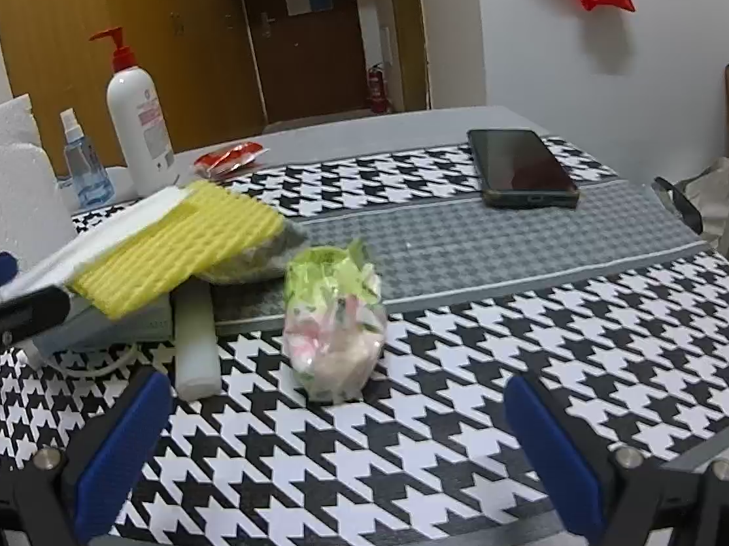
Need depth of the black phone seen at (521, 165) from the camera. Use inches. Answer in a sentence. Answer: Along the camera's viewing axis, the black phone seen at (521, 165) is 12.2 in out.
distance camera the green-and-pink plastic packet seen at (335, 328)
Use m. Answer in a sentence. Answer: The green-and-pink plastic packet seen at (335, 328) has a depth from the camera of 0.160 m.
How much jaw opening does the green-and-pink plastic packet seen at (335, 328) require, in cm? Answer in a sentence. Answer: The breadth of the green-and-pink plastic packet seen at (335, 328) is about 4.4 cm.
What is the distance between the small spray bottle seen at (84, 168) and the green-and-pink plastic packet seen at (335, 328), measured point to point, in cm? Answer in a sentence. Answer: The straight-line distance between the small spray bottle seen at (84, 168) and the green-and-pink plastic packet seen at (335, 328) is 43.5 cm.
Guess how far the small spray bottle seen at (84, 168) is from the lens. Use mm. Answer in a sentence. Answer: The small spray bottle seen at (84, 168) is at a depth of 423 mm.
